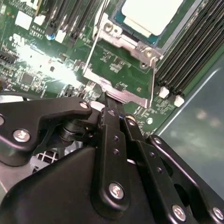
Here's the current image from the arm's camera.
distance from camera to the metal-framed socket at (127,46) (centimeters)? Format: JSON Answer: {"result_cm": 18}
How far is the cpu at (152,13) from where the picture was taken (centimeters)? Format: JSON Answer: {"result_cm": 16}
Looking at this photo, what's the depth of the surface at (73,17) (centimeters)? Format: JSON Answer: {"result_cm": 17}
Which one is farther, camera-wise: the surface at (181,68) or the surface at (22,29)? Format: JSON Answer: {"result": "surface at (181,68)"}
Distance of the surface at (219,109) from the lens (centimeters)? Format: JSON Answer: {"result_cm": 17}
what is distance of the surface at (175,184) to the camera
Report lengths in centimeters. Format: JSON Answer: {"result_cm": 11}
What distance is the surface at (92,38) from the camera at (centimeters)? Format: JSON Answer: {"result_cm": 18}
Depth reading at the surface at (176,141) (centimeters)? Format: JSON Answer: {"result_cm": 20}
